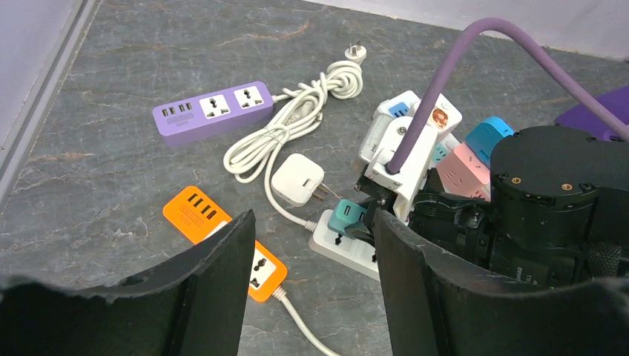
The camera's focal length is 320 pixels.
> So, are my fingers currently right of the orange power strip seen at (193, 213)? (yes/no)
Yes
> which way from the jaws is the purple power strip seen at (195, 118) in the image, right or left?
Left
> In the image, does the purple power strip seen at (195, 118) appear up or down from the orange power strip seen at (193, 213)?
Up
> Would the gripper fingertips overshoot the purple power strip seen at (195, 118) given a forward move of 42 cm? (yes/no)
Yes
